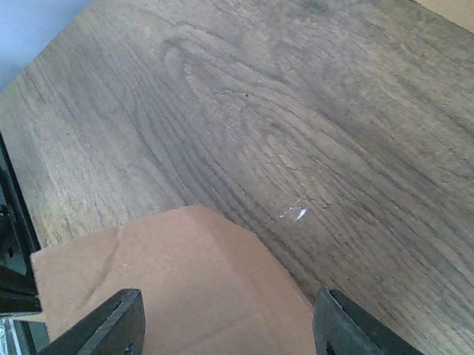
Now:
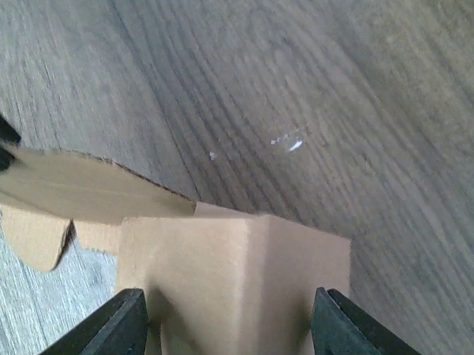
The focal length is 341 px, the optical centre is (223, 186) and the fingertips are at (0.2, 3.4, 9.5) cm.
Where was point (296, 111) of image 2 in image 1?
[295, 183]
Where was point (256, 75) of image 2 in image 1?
[256, 162]
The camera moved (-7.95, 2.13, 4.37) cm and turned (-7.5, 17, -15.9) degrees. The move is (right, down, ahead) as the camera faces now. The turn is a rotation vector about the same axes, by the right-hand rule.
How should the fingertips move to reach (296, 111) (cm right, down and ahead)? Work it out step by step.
Match in image 1: (295, 183)
Lens distortion: small
With the camera's turn undone = (295, 183) rotated by (7.5, -17, 15.9) degrees = (198, 145)
Shift in x = 198 − 296 = -98 px
Pixels from centre = 198 − 223 = -25 px
Depth = (focal length × move right − pixels from centre × move ahead) ÷ shift = (341 × (-7.95) − (-25) × 4.37) ÷ (-98) = (-2710.95 − (-109.25)) ÷ (-98) = -2601.7 ÷ (-98) = 26.5 cm
Right of the camera = (x − centre x) × depth ÷ focal length = (296 − 223) × 26.5 ÷ 341 = 5.7 cm
Down from the camera = (y − centre y) × depth ÷ focal length = (111 − 186) × 26.5 ÷ 341 = -5.8 cm
Offset = (right, down, depth) − fingertips = (5.7, -5.8, 26.5) − (0.2, 3.4, 9.5) = (5.5, -9.2, 17.0) cm
Between the fingers? no
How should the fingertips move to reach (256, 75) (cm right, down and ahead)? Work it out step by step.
Match in image 1: (256, 162)
Lens distortion: small
With the camera's turn undone = (256, 162) rotated by (7.5, -17, 15.9) degrees = (167, 112)
Shift in x = 167 − 256 = -89 px
Pixels from centre = 167 − 223 = -56 px
Depth = (focal length × move right − pixels from centre × move ahead) ÷ shift = (341 × (-7.95) − (-56) × 4.37) ÷ (-89) = (-2710.95 − (-244.72)) ÷ (-89) = -2466.23 ÷ (-89) = 27.7 cm
Right of the camera = (x − centre x) × depth ÷ focal length = (256 − 223) × 27.7 ÷ 341 = 2.7 cm
Down from the camera = (y − centre y) × depth ÷ focal length = (75 − 186) × 27.7 ÷ 341 = -9.0 cm
Offset = (right, down, depth) − fingertips = (2.7, -9.0, 27.7) − (0.2, 3.4, 9.5) = (2.5, -12.4, 18.2) cm
Between the fingers? no
